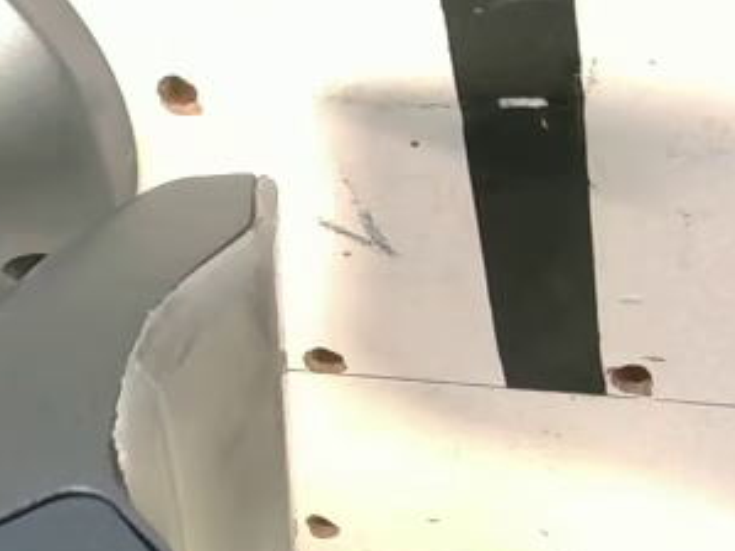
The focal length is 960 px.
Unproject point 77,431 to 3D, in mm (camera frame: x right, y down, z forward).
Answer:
(-24, 13, 78)

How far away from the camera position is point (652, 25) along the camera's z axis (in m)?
0.15

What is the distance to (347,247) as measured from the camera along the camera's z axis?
191 mm

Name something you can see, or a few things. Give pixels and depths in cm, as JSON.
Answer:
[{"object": "strip", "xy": [510, 30], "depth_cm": 15.2}]

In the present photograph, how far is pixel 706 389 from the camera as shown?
0.627 feet

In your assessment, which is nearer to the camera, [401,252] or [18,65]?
[18,65]

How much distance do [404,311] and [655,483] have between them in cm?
6.8

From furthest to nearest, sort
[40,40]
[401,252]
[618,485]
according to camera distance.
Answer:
[618,485] > [401,252] > [40,40]

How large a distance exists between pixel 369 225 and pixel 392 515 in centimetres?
9.6

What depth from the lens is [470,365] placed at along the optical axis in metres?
0.20

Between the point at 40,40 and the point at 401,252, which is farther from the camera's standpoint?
the point at 401,252

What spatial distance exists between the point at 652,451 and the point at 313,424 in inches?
3.01

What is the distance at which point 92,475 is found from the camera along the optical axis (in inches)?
2.90

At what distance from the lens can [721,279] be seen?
17.3 cm

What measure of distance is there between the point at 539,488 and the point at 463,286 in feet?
0.20

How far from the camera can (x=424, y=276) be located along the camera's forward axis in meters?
0.19

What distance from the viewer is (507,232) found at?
0.18 m

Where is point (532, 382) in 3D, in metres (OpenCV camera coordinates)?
(0.033, 0.022, 0.202)
